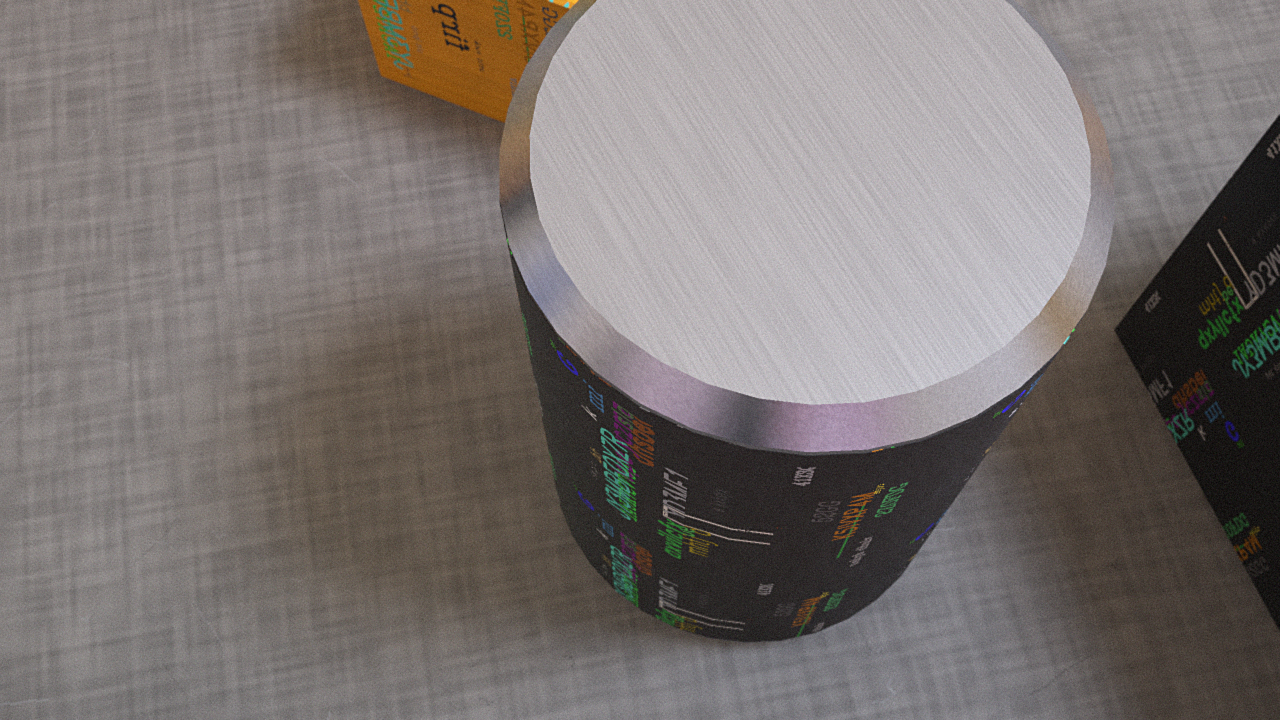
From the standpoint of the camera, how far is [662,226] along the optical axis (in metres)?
0.15

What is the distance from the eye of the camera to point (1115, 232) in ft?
0.91

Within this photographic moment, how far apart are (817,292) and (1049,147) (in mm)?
34

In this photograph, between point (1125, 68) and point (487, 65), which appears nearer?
point (487, 65)

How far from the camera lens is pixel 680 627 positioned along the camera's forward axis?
0.24m

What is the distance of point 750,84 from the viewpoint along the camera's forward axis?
0.16 metres

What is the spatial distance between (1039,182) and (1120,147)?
0.475 feet

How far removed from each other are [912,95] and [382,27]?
0.15 meters

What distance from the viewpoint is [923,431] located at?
0.479ft

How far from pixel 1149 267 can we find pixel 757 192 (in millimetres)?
150

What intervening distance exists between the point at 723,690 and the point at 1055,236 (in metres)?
0.12

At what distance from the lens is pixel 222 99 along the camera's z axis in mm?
291

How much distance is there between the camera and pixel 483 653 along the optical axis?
0.795 ft

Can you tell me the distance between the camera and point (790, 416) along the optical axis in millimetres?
144

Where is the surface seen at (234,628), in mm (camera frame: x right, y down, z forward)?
(-75, 49, 244)

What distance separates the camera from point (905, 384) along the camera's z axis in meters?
0.14

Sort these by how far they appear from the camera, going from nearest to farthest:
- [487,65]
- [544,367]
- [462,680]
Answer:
[544,367] < [462,680] < [487,65]

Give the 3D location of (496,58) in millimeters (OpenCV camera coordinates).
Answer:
(-29, -60, 266)

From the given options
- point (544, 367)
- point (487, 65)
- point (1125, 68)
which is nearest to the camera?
point (544, 367)

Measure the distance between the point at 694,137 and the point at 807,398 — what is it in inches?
1.39

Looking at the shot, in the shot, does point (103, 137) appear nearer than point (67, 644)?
No

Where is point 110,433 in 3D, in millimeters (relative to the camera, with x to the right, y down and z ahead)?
(-104, 14, 260)
